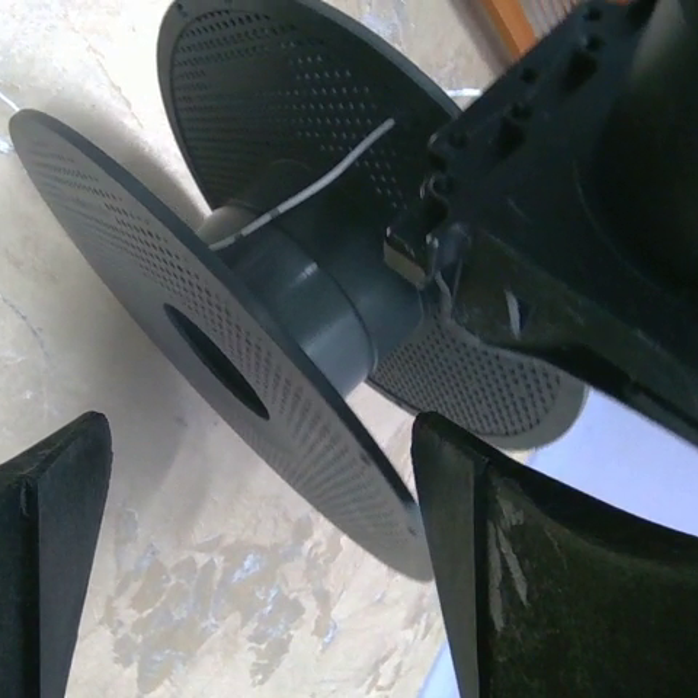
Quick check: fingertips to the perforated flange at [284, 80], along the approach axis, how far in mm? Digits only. 103
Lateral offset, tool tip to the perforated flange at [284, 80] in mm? 7 right
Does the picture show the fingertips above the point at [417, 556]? yes
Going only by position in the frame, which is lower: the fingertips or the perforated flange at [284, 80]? the fingertips
